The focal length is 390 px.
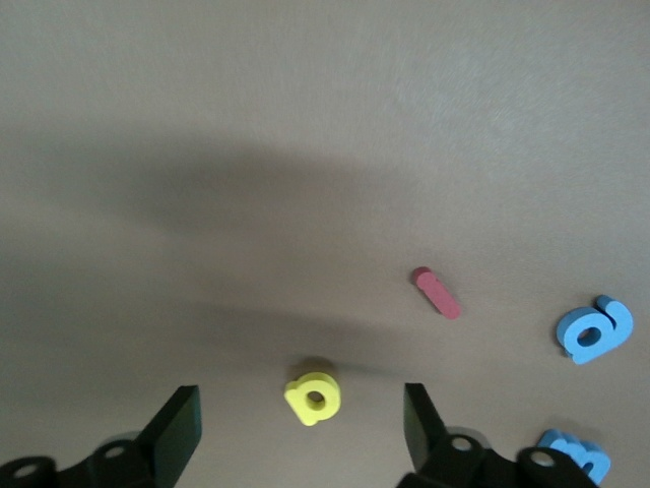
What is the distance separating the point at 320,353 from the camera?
20.1cm

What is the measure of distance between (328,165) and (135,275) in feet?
0.353

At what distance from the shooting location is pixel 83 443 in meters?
0.218

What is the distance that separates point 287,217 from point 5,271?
0.468 feet

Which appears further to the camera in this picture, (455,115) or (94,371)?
(94,371)

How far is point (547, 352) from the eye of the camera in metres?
0.198

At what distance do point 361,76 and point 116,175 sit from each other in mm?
118

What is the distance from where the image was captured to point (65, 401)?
0.693 feet

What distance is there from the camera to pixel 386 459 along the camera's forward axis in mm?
218

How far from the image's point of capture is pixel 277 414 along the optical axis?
0.211 m

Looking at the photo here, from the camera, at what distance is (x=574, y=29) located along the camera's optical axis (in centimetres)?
15.8

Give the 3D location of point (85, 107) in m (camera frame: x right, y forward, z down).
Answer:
(-0.106, 0.170, -0.061)

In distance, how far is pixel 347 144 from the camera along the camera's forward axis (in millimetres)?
173

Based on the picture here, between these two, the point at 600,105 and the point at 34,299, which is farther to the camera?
the point at 34,299

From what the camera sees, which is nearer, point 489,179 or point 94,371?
point 489,179

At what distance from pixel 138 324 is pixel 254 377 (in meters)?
0.065

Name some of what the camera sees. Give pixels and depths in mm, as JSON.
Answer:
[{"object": "blue p-shaped letter", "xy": [594, 330], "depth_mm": 190}]

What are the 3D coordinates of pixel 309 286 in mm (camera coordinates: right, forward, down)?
(-9, 191, 18)
